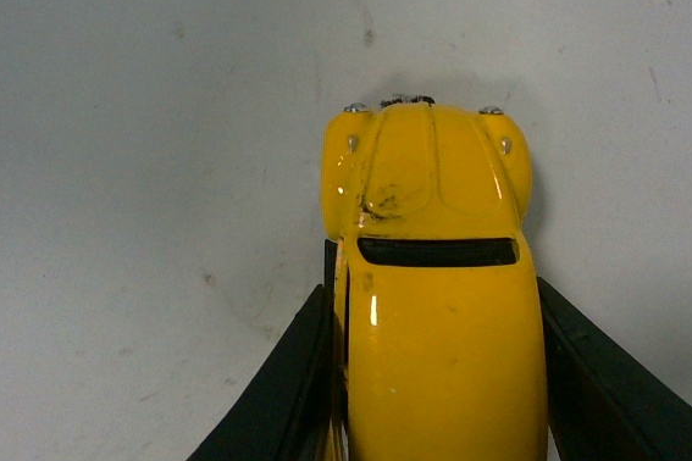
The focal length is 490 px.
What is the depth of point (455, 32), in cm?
14.0
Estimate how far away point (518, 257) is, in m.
0.091
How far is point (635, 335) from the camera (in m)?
0.123
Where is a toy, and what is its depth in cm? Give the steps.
Position in the image: (435, 253)
Edges: (335, 286), (535, 282)
Span in pixels = √((535 - 335)² + (286 - 282)²) = 200 px
Actual span ≈ 3.6 cm
Distance from the camera = focal length · actual span / span in pixels = 490 · 3.6 / 200 = 8.8 cm
